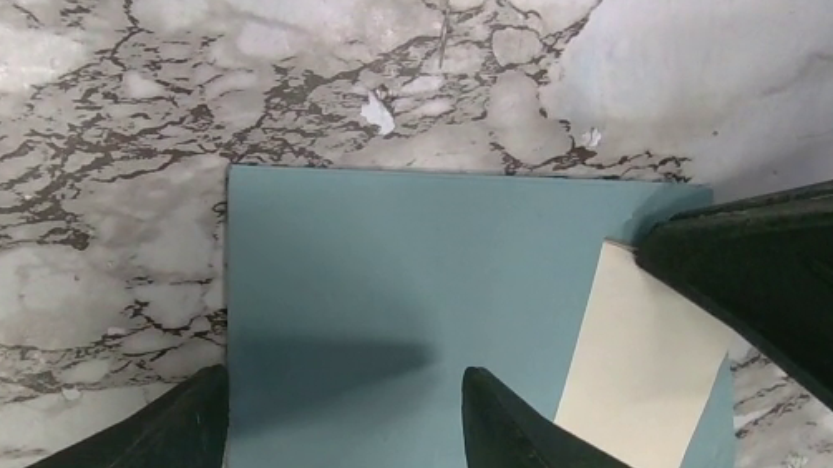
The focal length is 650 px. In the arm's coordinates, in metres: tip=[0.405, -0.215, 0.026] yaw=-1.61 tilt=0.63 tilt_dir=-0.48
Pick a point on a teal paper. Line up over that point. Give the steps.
Teal paper: pixel (342, 382)
Where the gripper would land: (330, 363)
Error right in the picture ≈ 0.003 m
Error up in the picture ≈ -0.006 m
Picture right, in the arm's axes = (cos(yaw), sin(yaw)) = (cos(-1.61), sin(-1.61)) = (-0.039, -0.999)
Picture up, in the arm's axes = (-sin(yaw), cos(yaw)) = (0.999, -0.039)
Move = error right × picture right + error up × picture up = 0.003 × (-0.039, -0.999) + (-0.006) × (0.999, -0.039) = (-0.006, -0.003) m
Target = tip + move = (0.405, -0.215) + (-0.006, -0.003) = (0.399, -0.218) m
Distance to move = √((-0.006)² + (-0.003)²) = 0.007 m
Lined up before moving (within 0.02 m)? 0.007 < 0.02, so yes
